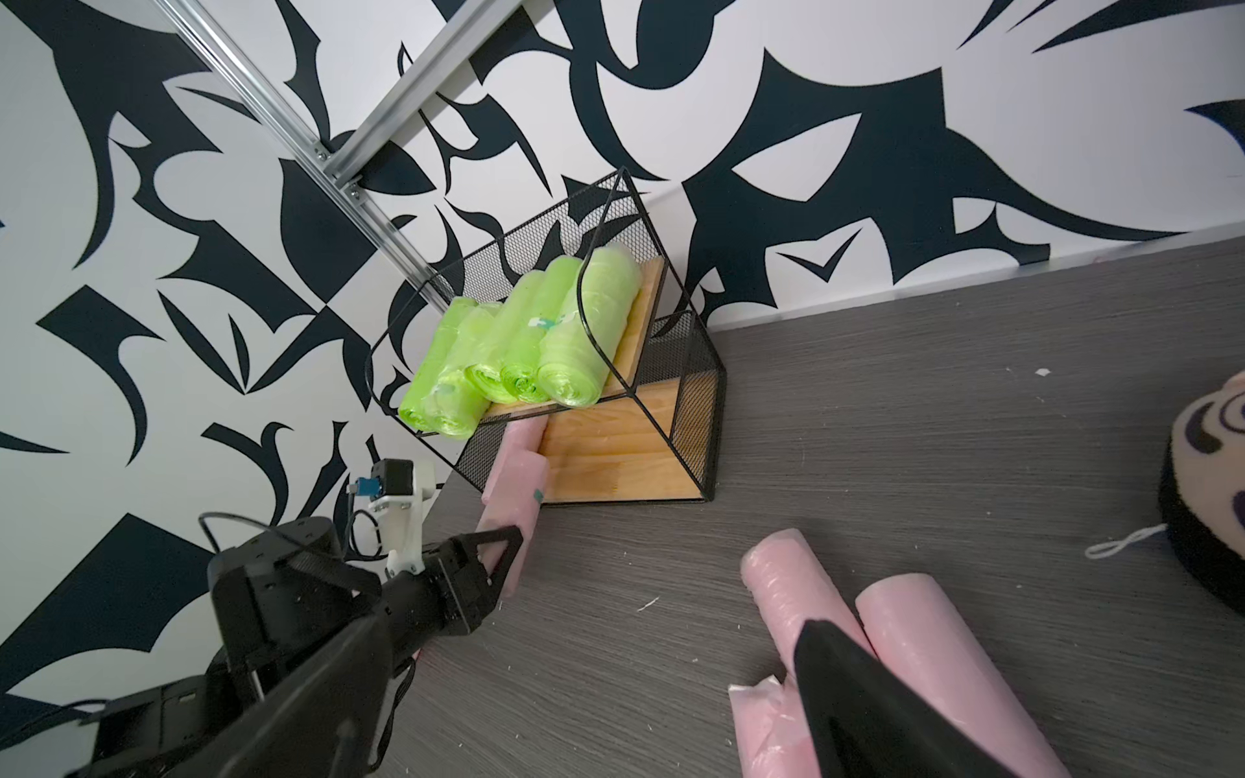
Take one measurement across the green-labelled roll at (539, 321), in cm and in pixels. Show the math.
Actual size: about 13.6 cm
Endpoints: (521, 400), (555, 258)
Size in the image = sqrt((555 - 521)^2 + (400 - 258)^2) = 146 px
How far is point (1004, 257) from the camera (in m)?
0.416
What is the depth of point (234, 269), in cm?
57.6
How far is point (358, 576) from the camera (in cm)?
29.5
